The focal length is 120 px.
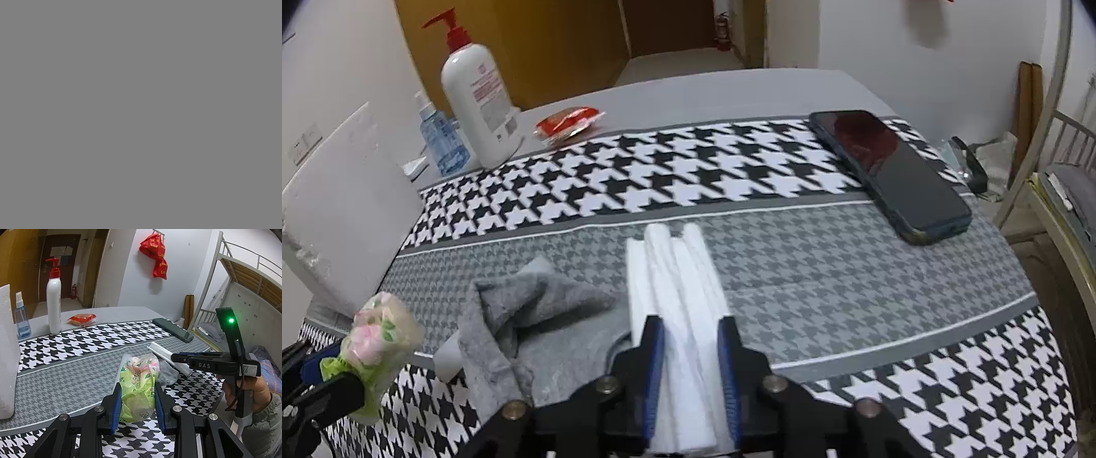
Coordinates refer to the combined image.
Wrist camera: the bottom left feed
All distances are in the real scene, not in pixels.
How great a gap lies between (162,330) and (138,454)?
388mm

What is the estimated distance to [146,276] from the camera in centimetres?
135.2

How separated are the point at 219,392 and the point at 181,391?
117mm

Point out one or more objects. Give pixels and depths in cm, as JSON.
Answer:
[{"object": "green flowered tissue pack", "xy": [138, 386], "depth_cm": 10.7}]

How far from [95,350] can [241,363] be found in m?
0.276

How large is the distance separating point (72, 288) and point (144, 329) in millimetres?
3516

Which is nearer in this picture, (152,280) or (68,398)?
(68,398)

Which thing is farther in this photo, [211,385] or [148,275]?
[148,275]

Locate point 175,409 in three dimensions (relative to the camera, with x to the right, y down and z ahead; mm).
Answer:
(24, 45, 72)

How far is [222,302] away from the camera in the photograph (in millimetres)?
1769

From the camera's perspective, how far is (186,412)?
69 mm

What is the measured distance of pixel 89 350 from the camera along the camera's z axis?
0.823 feet

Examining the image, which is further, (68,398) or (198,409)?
(198,409)

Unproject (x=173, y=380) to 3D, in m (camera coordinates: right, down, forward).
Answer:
(0.064, 0.070, 0.221)

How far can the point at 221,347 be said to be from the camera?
47.47 inches

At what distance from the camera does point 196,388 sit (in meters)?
0.229

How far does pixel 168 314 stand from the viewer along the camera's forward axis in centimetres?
204.1

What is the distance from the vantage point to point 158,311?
1872 mm
